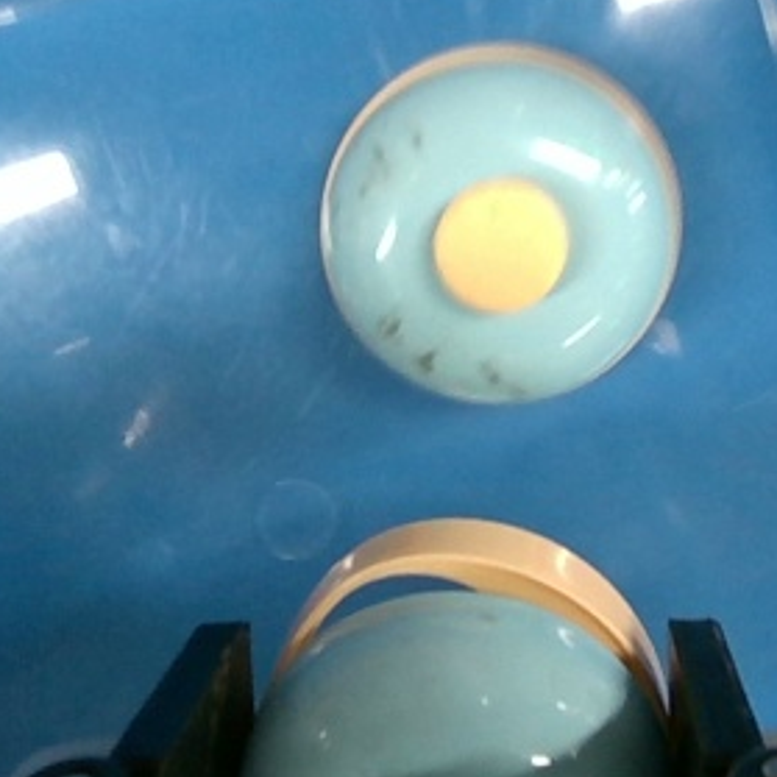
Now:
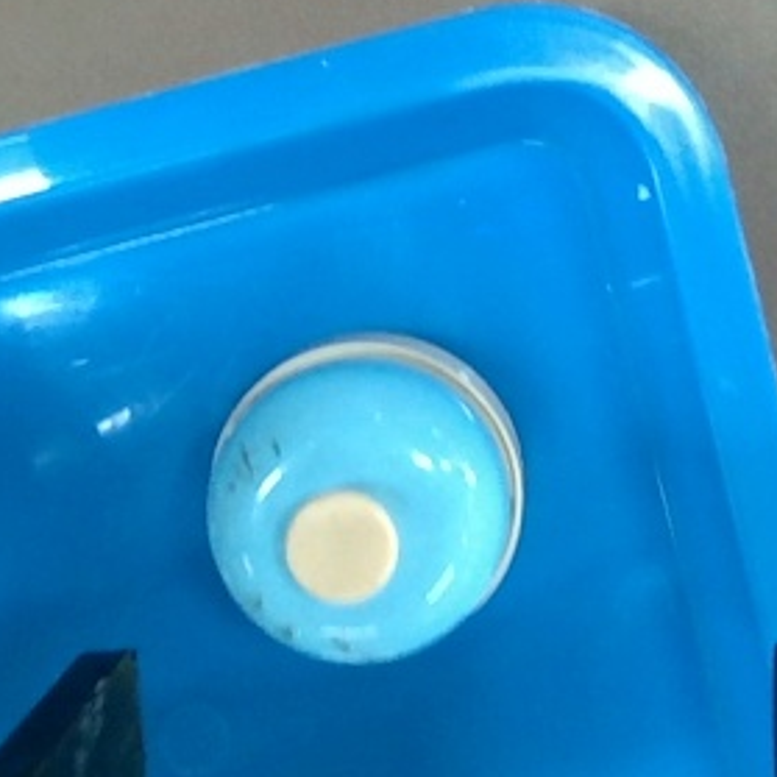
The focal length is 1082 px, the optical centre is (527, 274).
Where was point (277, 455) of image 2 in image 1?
[417, 150]
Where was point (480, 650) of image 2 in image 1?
[618, 413]
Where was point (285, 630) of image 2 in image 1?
[423, 360]
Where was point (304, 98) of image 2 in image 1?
out of view
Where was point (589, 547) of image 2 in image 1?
[740, 296]
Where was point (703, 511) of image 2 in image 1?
out of view
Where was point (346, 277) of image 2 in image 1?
out of view
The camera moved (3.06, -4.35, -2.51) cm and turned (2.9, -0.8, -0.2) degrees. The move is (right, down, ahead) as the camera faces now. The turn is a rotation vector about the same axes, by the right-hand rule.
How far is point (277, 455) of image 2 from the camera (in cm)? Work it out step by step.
In image 1: (417, 150)
Lens distortion: small
Corrected for the turn = (417, 150) rotated by (-2.9, 0.8, 0.2) degrees = (433, 205)
Shift in y = 205 - 455 = -250 px
Pixels from centre = 205 - 274 = -69 px
Depth = (focal length × move down - pixels from centre × move ahead) / shift = (1082 × (-4.35) - (-69) × (-2.51)) / (-250) = (-4706.7 - 173.19) / (-250) = -4879.89 / (-250) = 19.5 cm
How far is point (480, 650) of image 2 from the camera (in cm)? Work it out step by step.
In image 1: (618, 413)
Lens distortion: small
Corrected for the turn = (618, 413) rotated by (-2.9, 0.8, 0.2) degrees = (633, 470)
Shift in y = 470 - 650 = -180 px
Pixels from centre = 470 - 274 = 196 px
Depth = (focal length × move down - pixels from centre × move ahead) / shift = (1082 × (-4.35) - 196 × (-2.51)) / (-180) = (-4706.7 - (-491.96)) / (-180) = -4214.74 / (-180) = 23.4 cm
